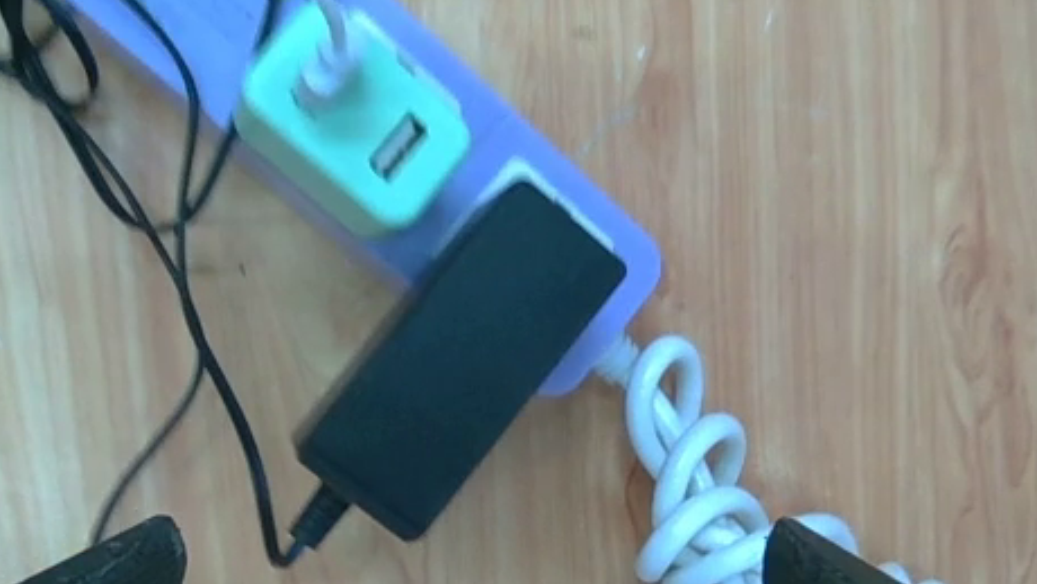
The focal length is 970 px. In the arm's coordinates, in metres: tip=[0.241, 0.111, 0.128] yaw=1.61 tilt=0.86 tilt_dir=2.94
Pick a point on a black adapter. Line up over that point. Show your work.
Black adapter: pixel (413, 416)
Spot straight below the gripper: (423, 509)
Error right in the image: about -0.001 m
Error up in the image: about 0.018 m
Image right, in the arm's axes = (cos(yaw), sin(yaw)) = (cos(1.61), sin(1.61)) = (-0.039, 0.999)
Image up, in the arm's axes = (-sin(yaw), cos(yaw)) = (-0.999, -0.039)
Move = error right * image right + error up * image up = -0.001 * (-0.039, 0.999) + 0.018 * (-0.999, -0.039) = (-0.018, -0.002) m
New position = tip + move = (0.241, 0.111) + (-0.018, -0.002) = (0.223, 0.109) m
Distance to move = sqrt((-0.018)^2 + (-0.002)^2) = 0.018 m
Lined up to begin with (within 0.02 m)? 0.018 < 0.02, so yes
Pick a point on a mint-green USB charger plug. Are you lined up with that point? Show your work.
Mint-green USB charger plug: pixel (366, 149)
Spot straight below the gripper: (423, 509)
Error right in the image: about -0.010 m
Error up in the image: about 0.066 m
Image right, in the arm's axes = (cos(yaw), sin(yaw)) = (cos(1.61), sin(1.61)) = (-0.039, 0.999)
Image up, in the arm's axes = (-sin(yaw), cos(yaw)) = (-0.999, -0.039)
Move = error right * image right + error up * image up = -0.010 * (-0.039, 0.999) + 0.066 * (-0.999, -0.039) = (-0.066, -0.013) m
New position = tip + move = (0.241, 0.111) + (-0.066, -0.013) = (0.175, 0.098) m
Distance to move = sqrt((-0.066)^2 + (-0.013)^2) = 0.067 m
Lined up (within 0.02 m)? 0.067 >= 0.02, so no
